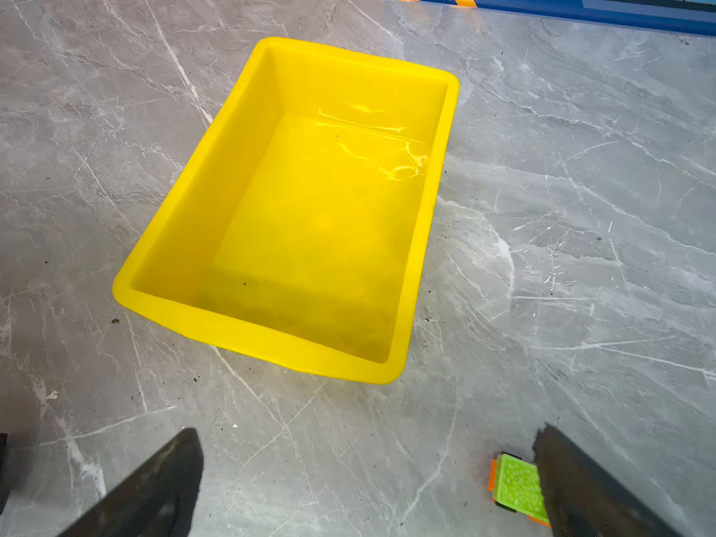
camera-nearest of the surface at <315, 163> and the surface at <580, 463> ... surface at <580, 463>
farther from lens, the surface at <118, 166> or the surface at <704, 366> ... surface at <118, 166>
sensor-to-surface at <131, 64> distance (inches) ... 15.6
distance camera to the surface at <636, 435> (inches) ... 9.4
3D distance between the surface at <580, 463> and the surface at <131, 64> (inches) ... 20.5
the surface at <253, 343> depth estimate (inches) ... 7.6
